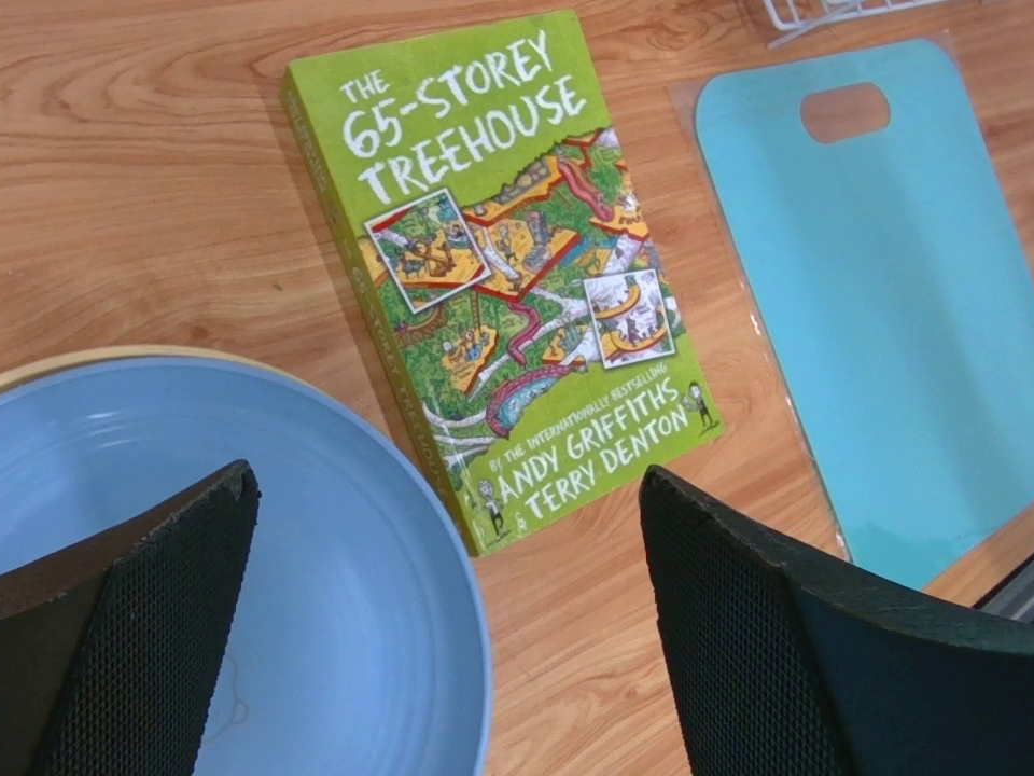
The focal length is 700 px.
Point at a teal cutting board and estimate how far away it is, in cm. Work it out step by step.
Location: (867, 213)
Opposite edges: (811, 60), (984, 538)
Apparent size = √((984 − 811)² + (538 − 60)²) = 508 px
Actual size ≈ 30.2 cm
Distance from the camera = focal length × actual size ÷ apparent size = 700 × 30.2 ÷ 508 = 41.6 cm
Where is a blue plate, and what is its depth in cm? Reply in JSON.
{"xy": [355, 677], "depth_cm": 24.6}
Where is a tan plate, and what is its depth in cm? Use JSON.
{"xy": [35, 370], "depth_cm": 20.4}
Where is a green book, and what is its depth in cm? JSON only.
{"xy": [451, 122], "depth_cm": 27.7}
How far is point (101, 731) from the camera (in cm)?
8.4
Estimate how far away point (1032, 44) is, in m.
0.51
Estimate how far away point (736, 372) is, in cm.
35.2
